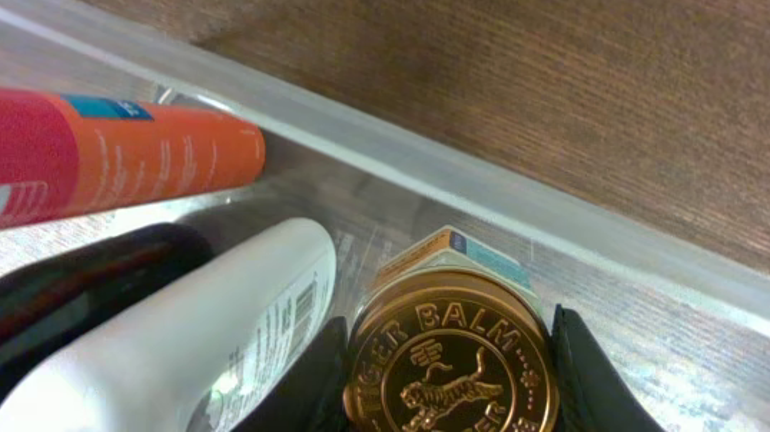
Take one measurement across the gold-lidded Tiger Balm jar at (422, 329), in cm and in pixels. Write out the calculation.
True size ≈ 3.2 cm
Endpoints: (354, 329), (544, 329)
Size in the image = 544 - 354 = 190 px
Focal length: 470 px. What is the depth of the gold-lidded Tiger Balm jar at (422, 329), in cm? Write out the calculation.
Distance from the camera = focal length * true size / size in the image = 470 * 3.2 / 190 = 7.9 cm
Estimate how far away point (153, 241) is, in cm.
15.1
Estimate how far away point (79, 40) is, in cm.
17.7
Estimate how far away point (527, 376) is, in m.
0.07
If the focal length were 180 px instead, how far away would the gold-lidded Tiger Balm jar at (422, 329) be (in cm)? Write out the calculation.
Distance from the camera = focal length * true size / size in the image = 180 * 3.2 / 190 = 3.0 cm
